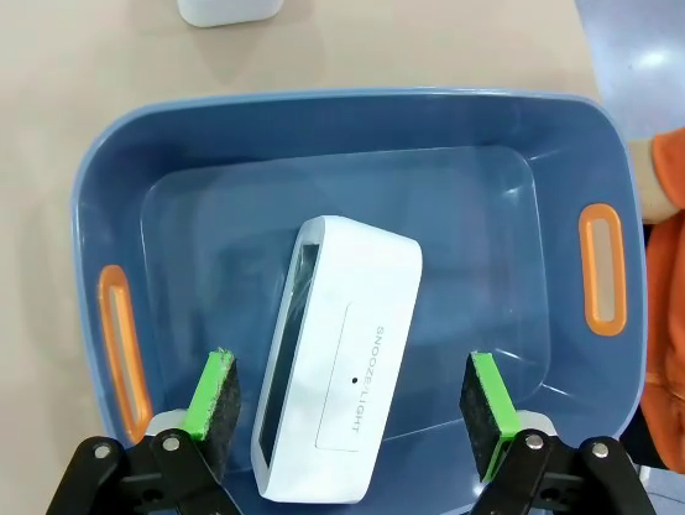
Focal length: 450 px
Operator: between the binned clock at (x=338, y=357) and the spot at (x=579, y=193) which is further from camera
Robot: The spot at (x=579, y=193)
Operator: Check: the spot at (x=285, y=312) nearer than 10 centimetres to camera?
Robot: No
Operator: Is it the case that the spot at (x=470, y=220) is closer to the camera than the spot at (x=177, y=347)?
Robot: No
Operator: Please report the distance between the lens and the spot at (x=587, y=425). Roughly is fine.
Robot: Approx. 23 centimetres
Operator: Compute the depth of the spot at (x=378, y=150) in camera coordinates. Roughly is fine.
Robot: Approx. 27 centimetres
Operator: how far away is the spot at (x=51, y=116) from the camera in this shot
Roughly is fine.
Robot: Approx. 23 centimetres
